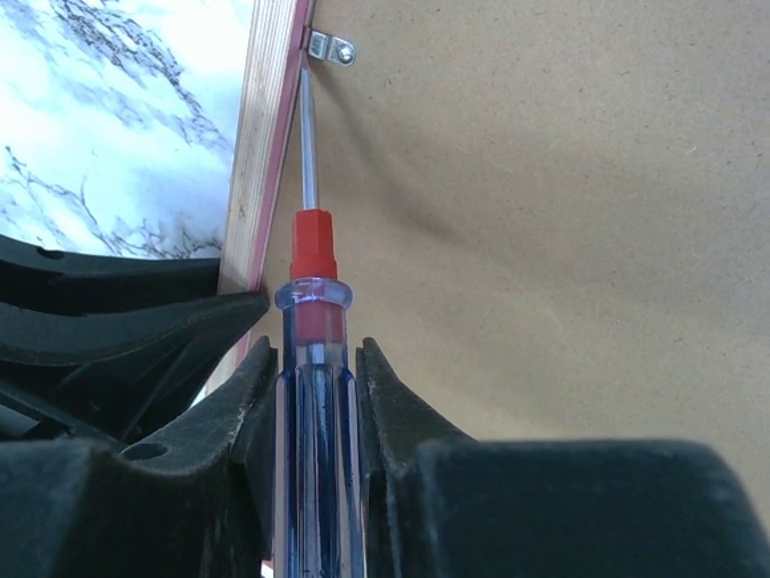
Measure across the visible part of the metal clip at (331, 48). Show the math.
True span ~ 1.7 cm
Opposite edges: (309, 42), (356, 55)
Span in pixels = sqrt((356 - 309)**2 + (55 - 42)**2) = 49 px
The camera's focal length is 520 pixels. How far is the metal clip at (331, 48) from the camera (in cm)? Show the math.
Depth = focal length * true span / span in pixels = 520 * 1.7 / 49 = 18.0 cm
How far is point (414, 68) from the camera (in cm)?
16.2
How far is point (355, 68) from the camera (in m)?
0.17
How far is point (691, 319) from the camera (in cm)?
16.2
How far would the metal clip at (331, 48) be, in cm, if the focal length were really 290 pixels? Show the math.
Depth = focal length * true span / span in pixels = 290 * 1.7 / 49 = 10.1 cm
